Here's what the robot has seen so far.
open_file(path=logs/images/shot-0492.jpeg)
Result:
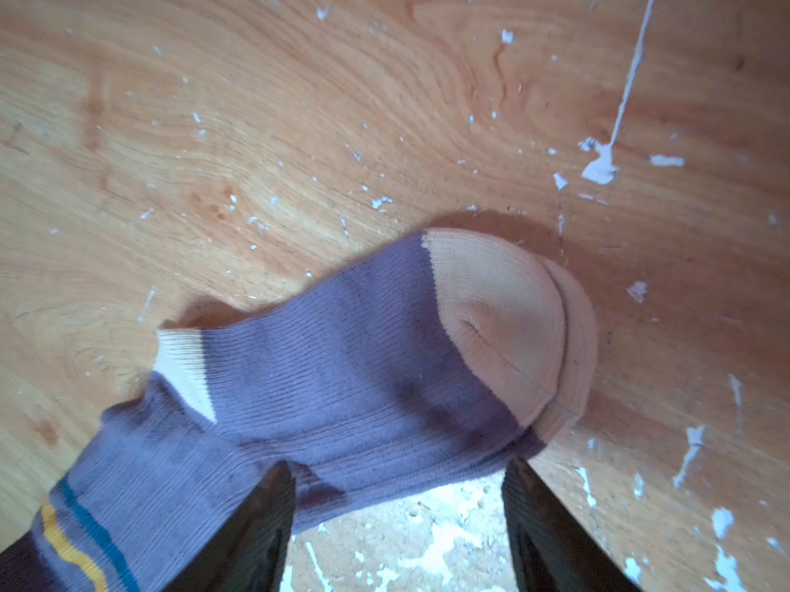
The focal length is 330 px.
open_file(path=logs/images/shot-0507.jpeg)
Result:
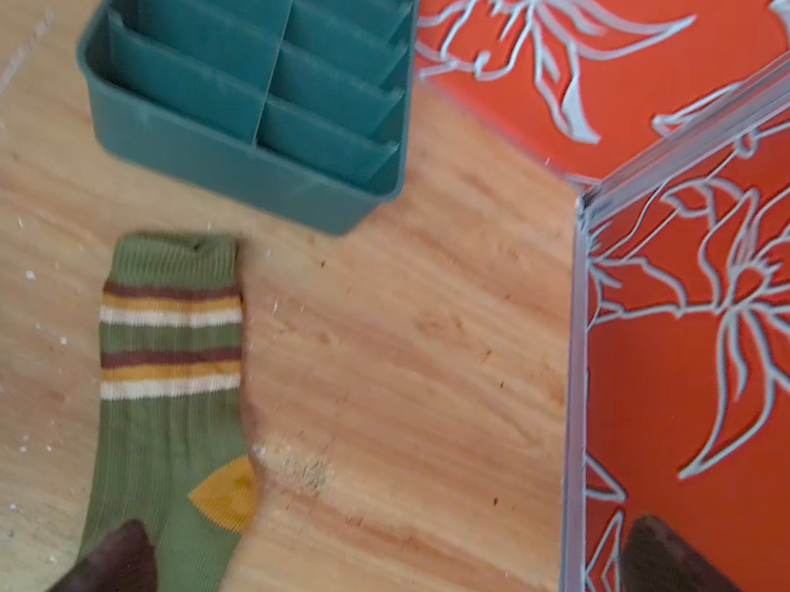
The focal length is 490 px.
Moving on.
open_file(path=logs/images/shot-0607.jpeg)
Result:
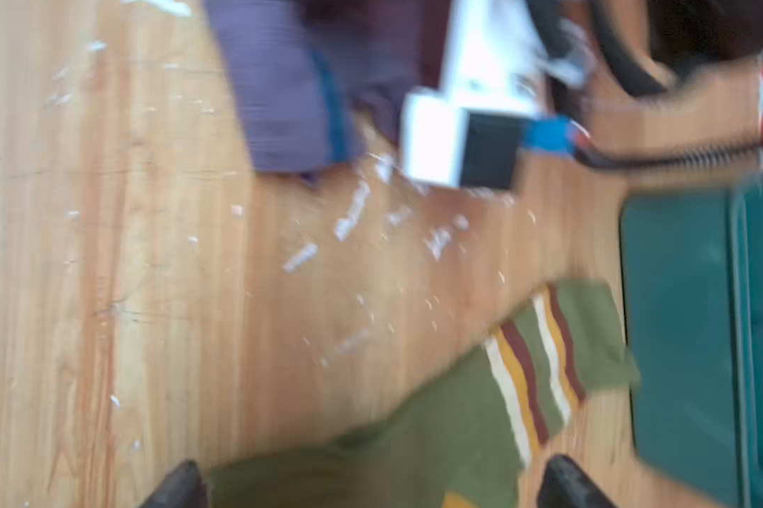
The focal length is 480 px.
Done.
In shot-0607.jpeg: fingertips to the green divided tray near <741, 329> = 32.8 cm
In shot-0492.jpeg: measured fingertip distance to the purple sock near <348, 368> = 4.7 cm
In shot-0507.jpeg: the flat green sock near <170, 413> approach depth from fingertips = 18.1 cm
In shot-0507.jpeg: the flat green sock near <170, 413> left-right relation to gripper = left
